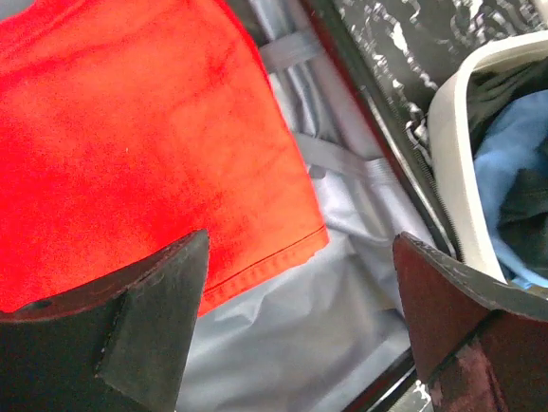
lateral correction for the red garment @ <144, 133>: Left: 5 in.
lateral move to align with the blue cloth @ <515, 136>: Right: 8 in.
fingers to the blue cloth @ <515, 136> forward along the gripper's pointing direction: 7 in.
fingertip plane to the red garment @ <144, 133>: 5 in.
